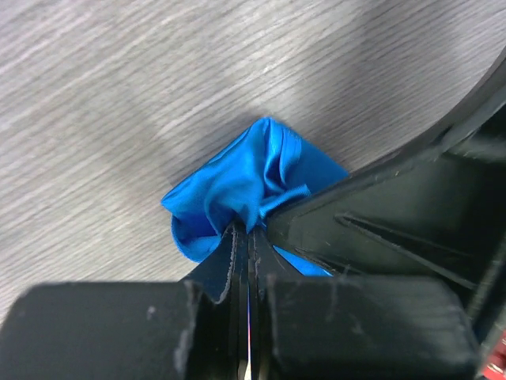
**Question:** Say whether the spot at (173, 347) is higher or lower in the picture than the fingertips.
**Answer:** lower

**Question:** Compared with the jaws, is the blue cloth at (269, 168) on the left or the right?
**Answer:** right

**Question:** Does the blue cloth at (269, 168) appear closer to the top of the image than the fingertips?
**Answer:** yes

